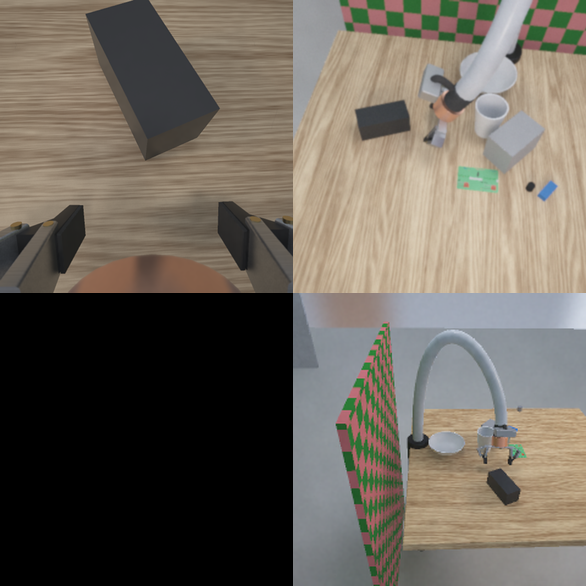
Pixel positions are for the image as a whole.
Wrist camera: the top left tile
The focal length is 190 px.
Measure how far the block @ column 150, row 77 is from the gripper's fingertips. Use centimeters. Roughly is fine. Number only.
9
